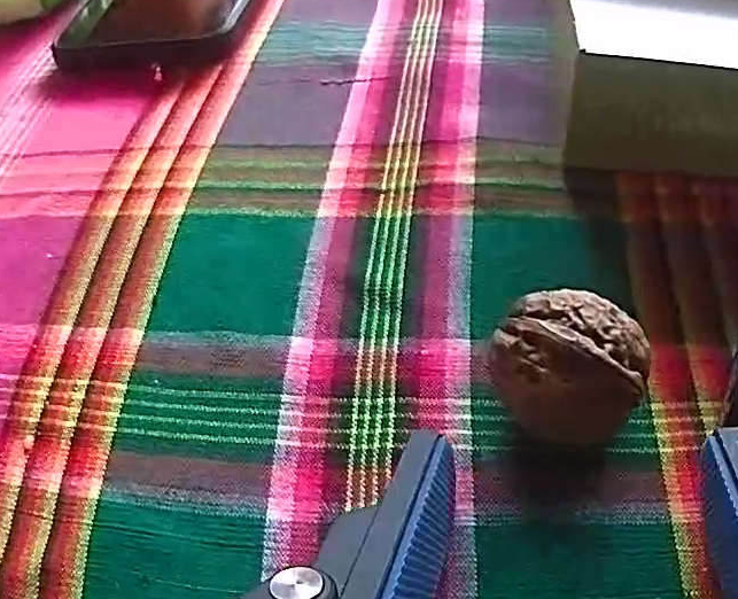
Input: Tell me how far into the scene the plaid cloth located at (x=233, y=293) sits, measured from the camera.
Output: 16.4 centimetres
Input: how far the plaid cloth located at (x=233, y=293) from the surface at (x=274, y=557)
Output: 6.3 centimetres
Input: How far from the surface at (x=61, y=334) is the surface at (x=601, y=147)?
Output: 14.2 centimetres
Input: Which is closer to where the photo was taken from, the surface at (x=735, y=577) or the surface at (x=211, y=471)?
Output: the surface at (x=735, y=577)
